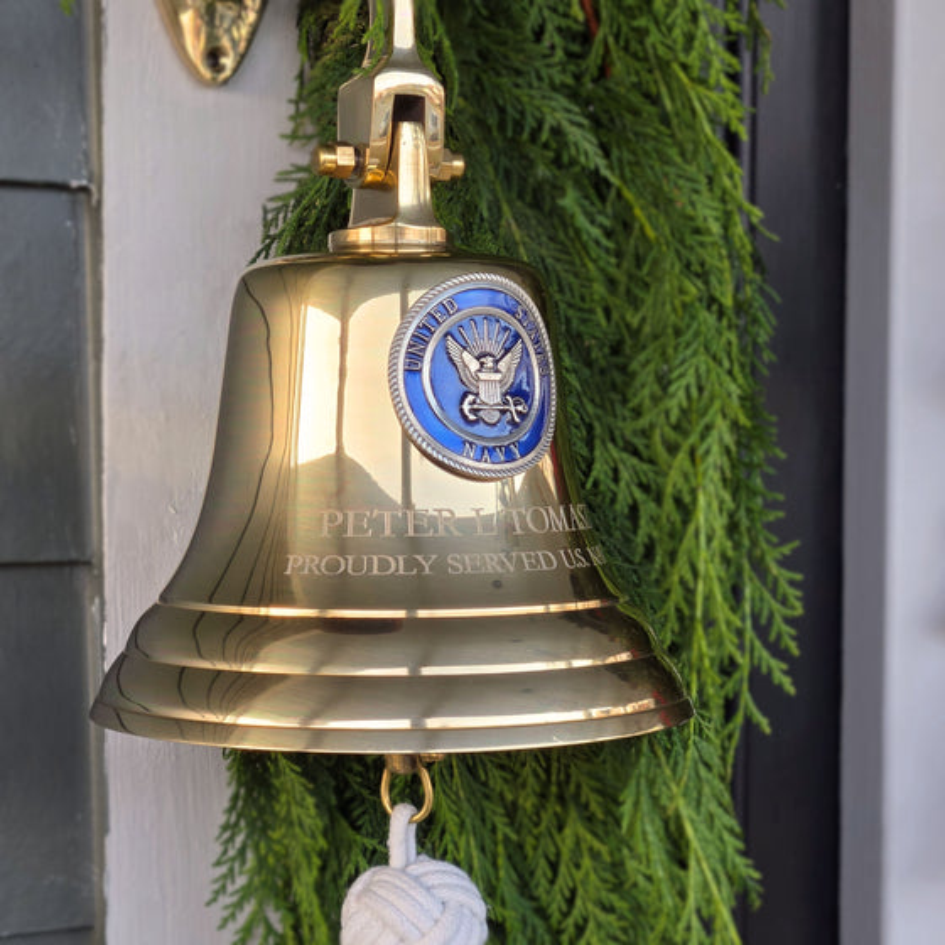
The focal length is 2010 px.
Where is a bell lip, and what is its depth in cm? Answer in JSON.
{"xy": [394, 736], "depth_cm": 56.7}
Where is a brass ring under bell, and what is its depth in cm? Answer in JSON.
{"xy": [426, 792], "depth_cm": 64.0}
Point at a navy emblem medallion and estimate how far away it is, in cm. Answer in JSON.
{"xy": [475, 377], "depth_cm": 59.5}
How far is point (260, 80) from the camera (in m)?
0.784
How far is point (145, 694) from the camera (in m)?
0.599
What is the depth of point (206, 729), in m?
0.576
